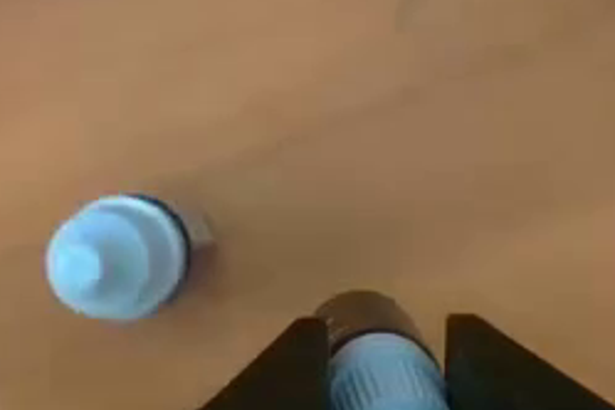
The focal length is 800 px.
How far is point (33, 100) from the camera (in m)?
0.145
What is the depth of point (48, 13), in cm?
14.5
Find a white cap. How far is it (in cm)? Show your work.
Position in the image: (122, 245)
Edge pixels: (70, 306), (166, 210)
Apparent size = √((166 - 70)² + (306 - 210)²) = 136 px
Actual size ≈ 1.7 cm
Distance from the camera = focal length × actual size / apparent size = 800 × 1.7 / 136 = 10.0 cm
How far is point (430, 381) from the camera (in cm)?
9.7
